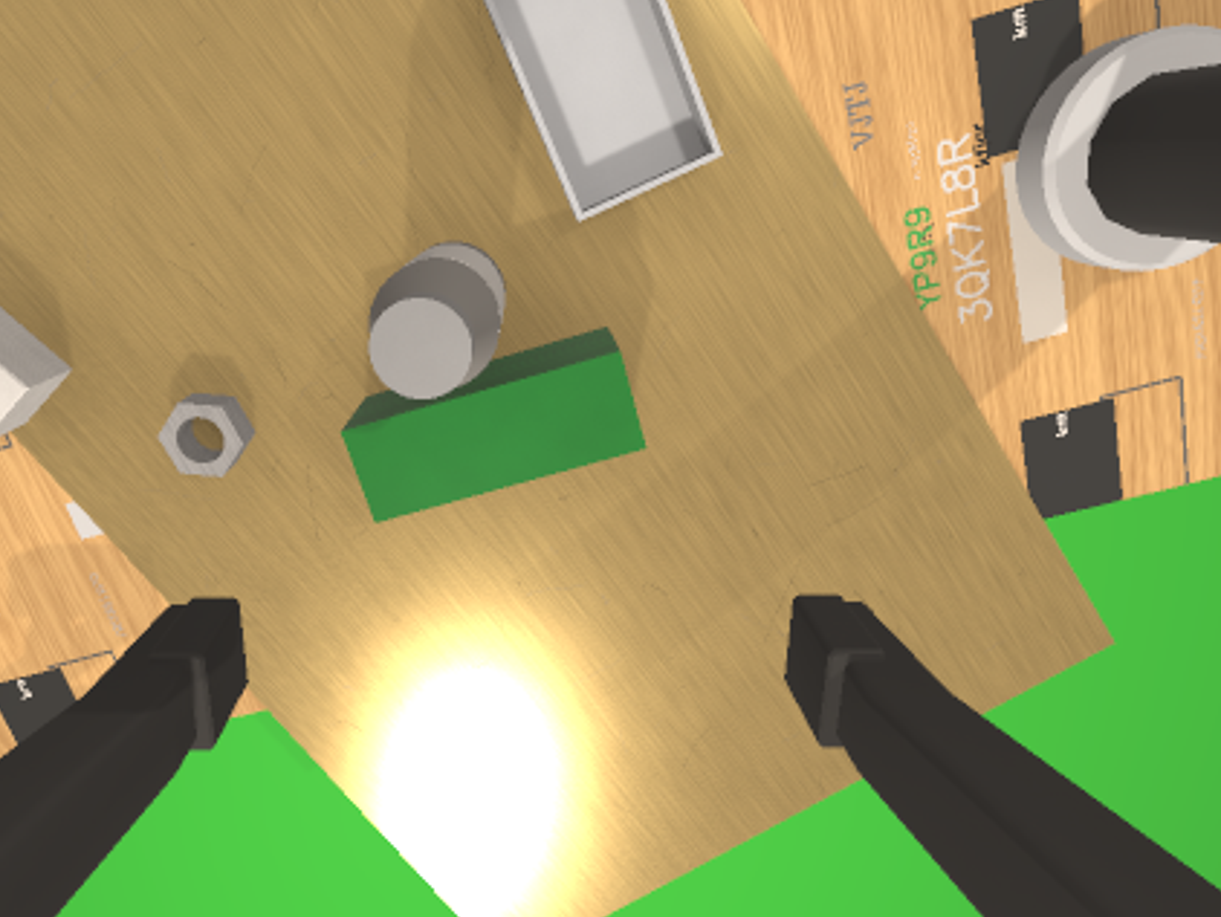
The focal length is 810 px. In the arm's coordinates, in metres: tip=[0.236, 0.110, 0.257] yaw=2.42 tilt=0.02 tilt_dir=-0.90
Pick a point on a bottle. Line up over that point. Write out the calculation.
Bottle: at (432, 328)
Where the gripper would land: (523, 347)
Error right in the picture ≈ -0.025 m
Error up in the picture ≈ 0.030 m
Picture right, in the arm's axes = (cos(yaw), sin(yaw)) = (cos(2.42), sin(2.42)) = (-0.751, 0.661)
Picture up, in the arm's axes = (-sin(yaw), cos(yaw)) = (-0.661, -0.751)
Move = error right × picture right + error up × picture up = -0.025 × (-0.751, 0.661) + 0.030 × (-0.661, -0.751) = (-0.001, -0.039) m
Target = tip + move = (0.236, 0.110) + (-0.001, -0.039) = (0.235, 0.071) m
Distance to move = √((-0.001)² + (-0.039)²) = 0.039 m
Lined up before moving (within 0.02 m)? 0.039 ≥ 0.02, so no
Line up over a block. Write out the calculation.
Block: at (496, 426)
Where the gripper would land: (523, 347)
Error right in the picture ≈ -0.009 m
Error up in the picture ≈ -0.020 m
Picture right, in the arm's axes = (cos(yaw), sin(yaw)) = (cos(2.42), sin(2.42)) = (-0.751, 0.661)
Picture up, in the arm's axes = (-sin(yaw), cos(yaw)) = (-0.661, -0.751)
Move = error right × picture right + error up × picture up = -0.009 × (-0.751, 0.661) + (-0.020) × (-0.661, -0.751) = (0.020, 0.009) m
Target = tip + move = (0.236, 0.110) + (0.020, 0.009) = (0.256, 0.119) m
Distance to move = √(0.020² + 0.009²) = 0.022 m
Lined up before moving (within 0.02 m)? 0.022 ≥ 0.02, so no
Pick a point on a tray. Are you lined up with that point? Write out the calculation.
Tray: at (600, 59)
Where the gripper would land: (523, 347)
Error right in the picture ≈ 0.030 m
Error up in the picture ≈ 0.116 m
Picture right, in the arm's axes = (cos(yaw), sin(yaw)) = (cos(2.42), sin(2.42)) = (-0.751, 0.661)
Picture up, in the arm's axes = (-sin(yaw), cos(yaw)) = (-0.661, -0.751)
Move = error right × picture right + error up × picture up = 0.030 × (-0.751, 0.661) + 0.116 × (-0.661, -0.751) = (-0.099, -0.067) m
Target = tip + move = (0.236, 0.110) + (-0.099, -0.067) = (0.137, 0.043) m
Distance to move = √((-0.099)² + (-0.067)²) = 0.120 m
Lined up (within 0.02 m)? 0.120 ≥ 0.02, so no
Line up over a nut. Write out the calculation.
Nut: at (189, 444)
Where the gripper would land: (523, 347)
Error right in the picture ≈ -0.148 m
Error up in the picture ≈ -0.042 m
Picture right, in the arm's axes = (cos(yaw), sin(yaw)) = (cos(2.42), sin(2.42)) = (-0.751, 0.661)
Picture up, in the arm's axes = (-sin(yaw), cos(yaw)) = (-0.661, -0.751)
Move = error right × picture right + error up × picture up = -0.148 × (-0.751, 0.661) + (-0.042) × (-0.661, -0.751) = (0.139, -0.066) m
Target = tip + move = (0.236, 0.110) + (0.139, -0.066) = (0.375, 0.044) m
Distance to move = √(0.139² + (-0.066)²) = 0.154 m
Lined up before moving (within 0.02 m)? 0.154 ≥ 0.02, so no
